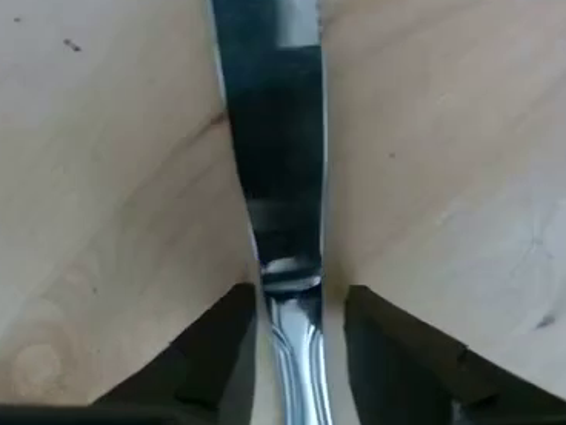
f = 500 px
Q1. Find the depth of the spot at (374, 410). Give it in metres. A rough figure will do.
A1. 0.08

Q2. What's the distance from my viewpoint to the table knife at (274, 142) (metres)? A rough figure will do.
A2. 0.09

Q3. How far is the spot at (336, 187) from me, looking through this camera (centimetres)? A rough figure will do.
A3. 10

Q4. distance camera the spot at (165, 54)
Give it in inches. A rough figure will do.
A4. 3

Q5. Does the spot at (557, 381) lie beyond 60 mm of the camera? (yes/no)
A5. yes

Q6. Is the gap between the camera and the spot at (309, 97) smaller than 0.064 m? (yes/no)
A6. no

